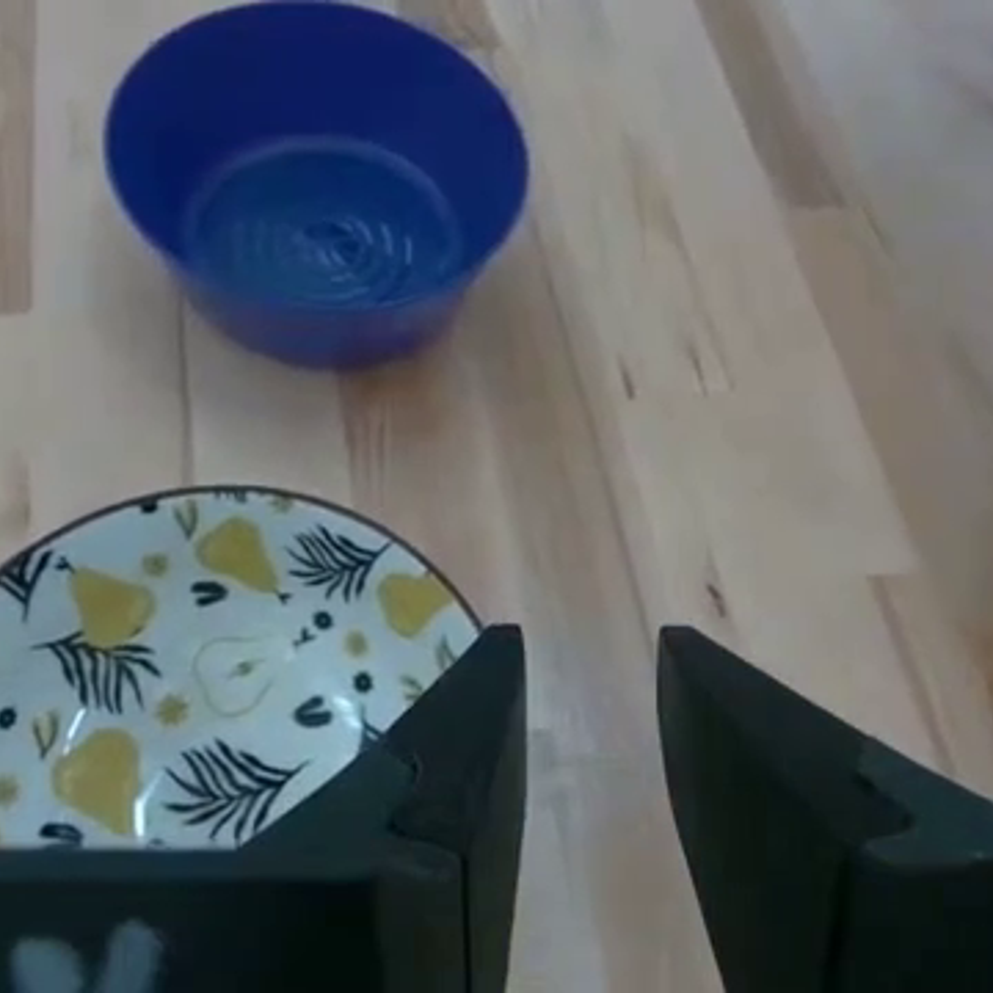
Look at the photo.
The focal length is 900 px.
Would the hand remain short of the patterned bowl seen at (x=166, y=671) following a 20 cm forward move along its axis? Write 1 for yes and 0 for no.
0
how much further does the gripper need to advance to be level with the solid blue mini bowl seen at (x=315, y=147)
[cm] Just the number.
23.5
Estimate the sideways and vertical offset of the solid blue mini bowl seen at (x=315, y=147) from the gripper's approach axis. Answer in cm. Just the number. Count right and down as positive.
(-7.6, -6.1)
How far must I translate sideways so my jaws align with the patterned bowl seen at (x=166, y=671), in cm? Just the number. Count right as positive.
-9.2
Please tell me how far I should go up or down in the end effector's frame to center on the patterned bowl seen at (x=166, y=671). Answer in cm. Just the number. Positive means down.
5.8
